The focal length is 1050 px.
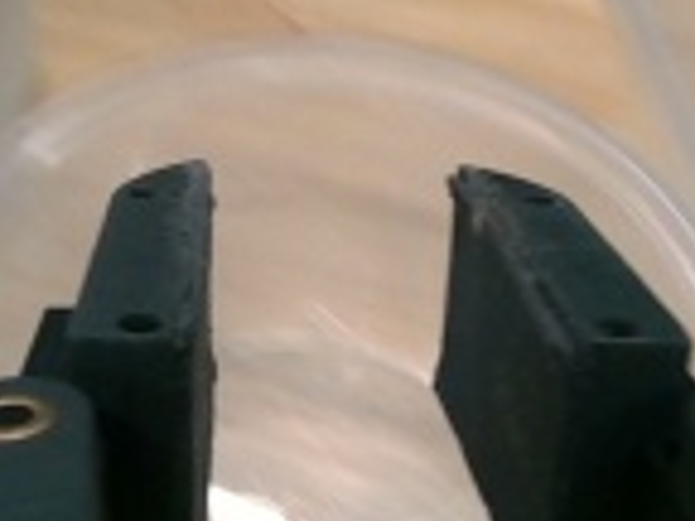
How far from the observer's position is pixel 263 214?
24.7cm

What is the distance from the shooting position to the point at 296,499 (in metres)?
0.202

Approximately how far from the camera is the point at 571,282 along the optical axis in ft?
0.281

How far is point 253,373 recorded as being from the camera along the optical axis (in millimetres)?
219

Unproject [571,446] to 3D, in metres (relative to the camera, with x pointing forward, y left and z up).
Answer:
(0.079, -0.016, -0.013)

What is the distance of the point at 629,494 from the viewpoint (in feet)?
0.264

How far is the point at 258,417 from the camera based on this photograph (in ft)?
0.698

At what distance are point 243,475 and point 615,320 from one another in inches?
5.35

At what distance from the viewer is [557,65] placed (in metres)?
0.291

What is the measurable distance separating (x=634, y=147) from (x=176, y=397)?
0.217 metres

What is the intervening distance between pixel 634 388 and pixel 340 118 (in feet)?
0.632

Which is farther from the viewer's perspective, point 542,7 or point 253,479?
point 542,7

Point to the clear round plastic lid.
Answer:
(335, 441)

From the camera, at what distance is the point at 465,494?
206mm

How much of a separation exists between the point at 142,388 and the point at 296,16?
23.4 centimetres

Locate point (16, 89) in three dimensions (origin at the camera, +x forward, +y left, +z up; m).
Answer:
(0.249, 0.081, 0.042)
